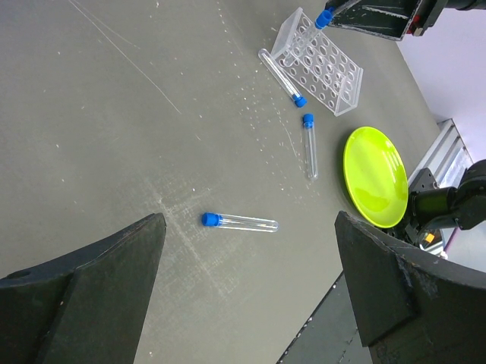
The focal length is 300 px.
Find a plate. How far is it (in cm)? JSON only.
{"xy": [375, 174], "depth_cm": 45.2}
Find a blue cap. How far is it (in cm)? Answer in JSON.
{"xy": [209, 219], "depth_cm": 27.7}
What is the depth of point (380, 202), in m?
0.444
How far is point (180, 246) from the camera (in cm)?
26.8
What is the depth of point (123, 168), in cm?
25.4
